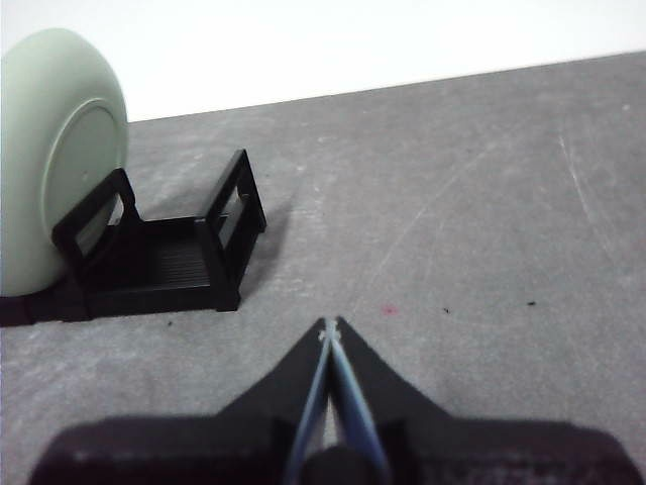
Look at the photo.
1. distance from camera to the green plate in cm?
29.5
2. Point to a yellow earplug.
No yellow earplug in this image
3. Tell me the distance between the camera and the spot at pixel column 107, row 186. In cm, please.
38.1
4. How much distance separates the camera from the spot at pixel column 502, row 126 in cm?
53.6
